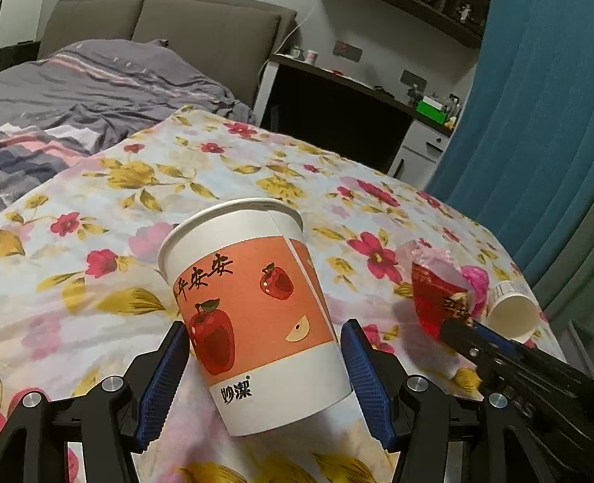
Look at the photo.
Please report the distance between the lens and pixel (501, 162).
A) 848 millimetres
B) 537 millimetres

A

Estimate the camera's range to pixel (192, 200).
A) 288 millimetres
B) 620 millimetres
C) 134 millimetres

A

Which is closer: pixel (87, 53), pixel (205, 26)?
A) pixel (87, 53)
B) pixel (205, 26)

A

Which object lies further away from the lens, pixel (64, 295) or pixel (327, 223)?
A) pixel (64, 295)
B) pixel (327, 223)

B

